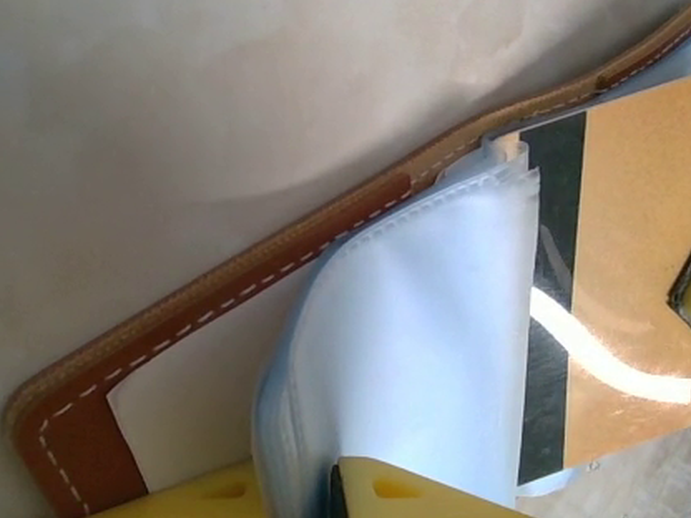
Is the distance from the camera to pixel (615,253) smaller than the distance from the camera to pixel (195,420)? Nope
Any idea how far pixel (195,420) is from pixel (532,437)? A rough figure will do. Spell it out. Eight centimetres
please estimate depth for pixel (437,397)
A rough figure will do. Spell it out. Eleven centimetres
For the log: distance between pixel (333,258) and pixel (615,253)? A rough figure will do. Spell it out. Six centimetres
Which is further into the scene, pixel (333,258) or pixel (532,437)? Pixel (532,437)
